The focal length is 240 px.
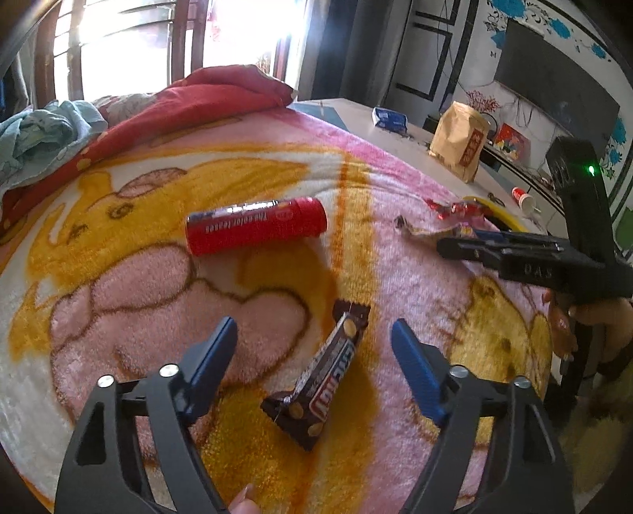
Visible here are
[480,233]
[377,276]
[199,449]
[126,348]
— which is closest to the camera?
[199,449]

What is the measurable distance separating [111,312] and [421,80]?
2607mm

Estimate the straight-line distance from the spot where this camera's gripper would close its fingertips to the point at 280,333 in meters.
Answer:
0.02

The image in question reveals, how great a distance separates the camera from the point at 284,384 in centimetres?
11.1

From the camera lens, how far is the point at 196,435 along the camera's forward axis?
8.3cm

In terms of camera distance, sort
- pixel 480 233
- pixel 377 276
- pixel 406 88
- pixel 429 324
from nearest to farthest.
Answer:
1. pixel 429 324
2. pixel 377 276
3. pixel 480 233
4. pixel 406 88

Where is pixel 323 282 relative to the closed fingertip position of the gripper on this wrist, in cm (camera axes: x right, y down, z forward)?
(0.6, -2.0, 2.8)

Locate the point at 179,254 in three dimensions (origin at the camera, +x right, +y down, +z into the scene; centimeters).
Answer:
(-9.5, -0.4, 15.3)

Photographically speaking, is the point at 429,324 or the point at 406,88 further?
the point at 406,88

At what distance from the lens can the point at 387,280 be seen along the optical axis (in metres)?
0.17

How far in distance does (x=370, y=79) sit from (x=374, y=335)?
91.24 inches

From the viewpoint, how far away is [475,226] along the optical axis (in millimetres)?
250

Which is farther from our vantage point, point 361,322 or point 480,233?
point 480,233

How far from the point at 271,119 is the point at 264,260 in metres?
0.32

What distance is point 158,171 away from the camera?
0.22m

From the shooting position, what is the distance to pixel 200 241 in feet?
0.45

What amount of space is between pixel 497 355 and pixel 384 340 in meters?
0.10

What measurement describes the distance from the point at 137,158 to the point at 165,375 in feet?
1.01

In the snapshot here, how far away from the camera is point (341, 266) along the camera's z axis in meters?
0.17

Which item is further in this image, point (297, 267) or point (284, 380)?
point (297, 267)

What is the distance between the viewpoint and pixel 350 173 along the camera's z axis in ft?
0.87

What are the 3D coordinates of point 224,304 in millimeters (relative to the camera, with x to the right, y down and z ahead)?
(-54, 26, 135)

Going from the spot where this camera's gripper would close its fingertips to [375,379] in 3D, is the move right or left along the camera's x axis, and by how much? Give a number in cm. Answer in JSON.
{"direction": "right", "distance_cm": 3.3}

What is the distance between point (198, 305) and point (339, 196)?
0.532ft

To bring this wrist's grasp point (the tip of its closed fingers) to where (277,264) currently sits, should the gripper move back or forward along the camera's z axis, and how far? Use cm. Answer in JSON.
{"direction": "forward", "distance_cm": 3.1}

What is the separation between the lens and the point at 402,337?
10.0 centimetres

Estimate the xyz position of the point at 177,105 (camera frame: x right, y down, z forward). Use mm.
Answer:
(-225, -251, 289)
